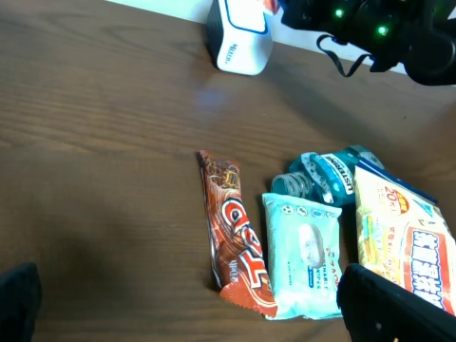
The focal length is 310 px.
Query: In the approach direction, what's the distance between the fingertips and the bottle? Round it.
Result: Around 23 centimeters
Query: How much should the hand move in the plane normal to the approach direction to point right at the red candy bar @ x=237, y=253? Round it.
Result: Right: 4 centimeters, down: 11 centimeters
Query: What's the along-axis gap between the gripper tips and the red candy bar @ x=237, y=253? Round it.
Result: Around 14 centimeters
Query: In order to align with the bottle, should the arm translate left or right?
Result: Right
